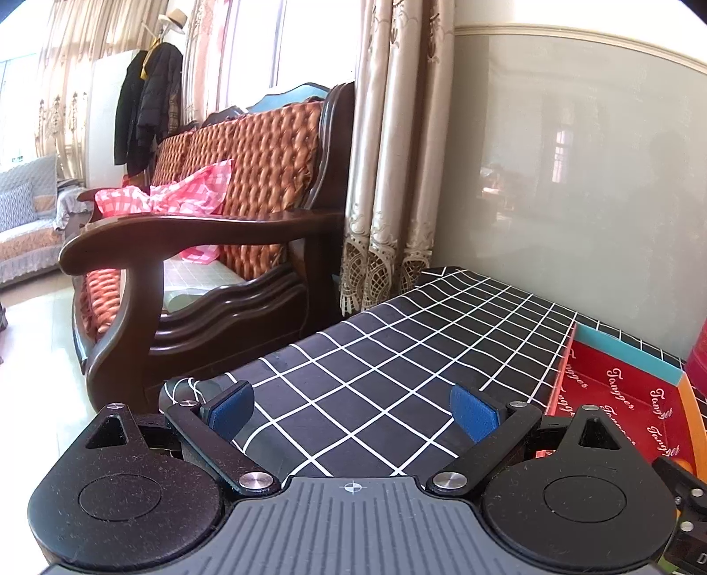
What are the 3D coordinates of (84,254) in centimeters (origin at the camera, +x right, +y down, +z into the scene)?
(-37.4, -7.1, 34.3)

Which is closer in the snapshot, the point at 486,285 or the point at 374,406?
the point at 374,406

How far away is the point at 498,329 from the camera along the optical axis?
0.40 metres

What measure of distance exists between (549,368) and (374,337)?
0.21 m

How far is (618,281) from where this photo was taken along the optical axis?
1.432 ft

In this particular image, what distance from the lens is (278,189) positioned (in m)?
0.74

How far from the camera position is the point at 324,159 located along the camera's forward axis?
672mm

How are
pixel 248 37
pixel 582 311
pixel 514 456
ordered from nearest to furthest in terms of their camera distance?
pixel 514 456 < pixel 582 311 < pixel 248 37

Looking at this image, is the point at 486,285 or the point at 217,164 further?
the point at 217,164

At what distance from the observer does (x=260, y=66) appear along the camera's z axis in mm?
1098

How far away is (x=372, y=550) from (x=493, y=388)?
11.07 inches

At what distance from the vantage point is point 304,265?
0.70 meters

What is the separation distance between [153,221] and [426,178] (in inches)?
18.50

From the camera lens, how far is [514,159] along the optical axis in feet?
1.72

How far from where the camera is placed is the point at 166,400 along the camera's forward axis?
1.006ft

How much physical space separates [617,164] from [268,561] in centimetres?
64.5

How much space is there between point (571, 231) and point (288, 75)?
1109mm

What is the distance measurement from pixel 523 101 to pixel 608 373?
1.631 feet

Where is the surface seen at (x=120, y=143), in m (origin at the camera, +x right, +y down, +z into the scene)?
(-1.443, -1.002, 1.492)

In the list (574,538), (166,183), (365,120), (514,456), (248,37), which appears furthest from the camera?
(166,183)

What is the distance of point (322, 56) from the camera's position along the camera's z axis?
875 mm

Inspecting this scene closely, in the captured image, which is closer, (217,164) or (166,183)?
(217,164)

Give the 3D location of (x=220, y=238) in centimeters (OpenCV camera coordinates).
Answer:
(-21.6, -11.0, 50.2)
